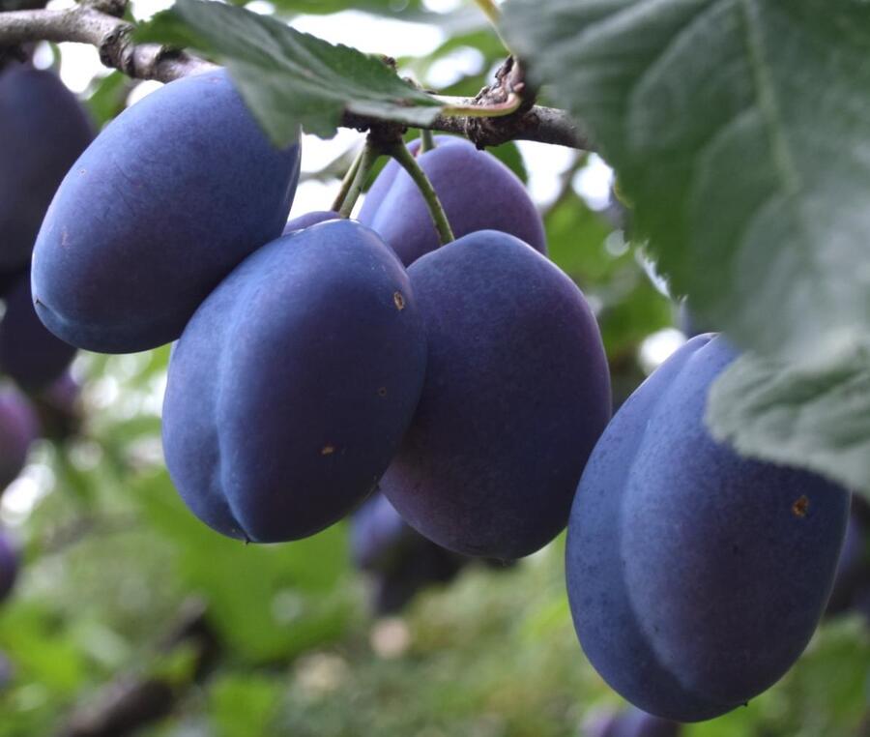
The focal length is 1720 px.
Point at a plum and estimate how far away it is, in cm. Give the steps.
Location: (696, 552)
Edges: (681, 349), (708, 718)
Apparent span = √((708 − 681)² + (718 − 349)²) = 370 px
Real span ≈ 4.7 cm
Distance from the camera = focal length × real span ÷ apparent span = 1720 × 4.7 ÷ 370 = 21.8 cm
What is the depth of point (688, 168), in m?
0.184
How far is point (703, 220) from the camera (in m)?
0.182
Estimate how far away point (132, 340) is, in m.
0.237
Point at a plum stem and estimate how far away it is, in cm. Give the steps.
Location: (423, 190)
Edges: (395, 142), (452, 240)
Apparent span = √((452 − 395)² + (240 − 142)²) = 113 px
Real span ≈ 1.6 cm
Distance from the camera = focal length × real span ÷ apparent span = 1720 × 1.6 ÷ 113 = 24.4 cm
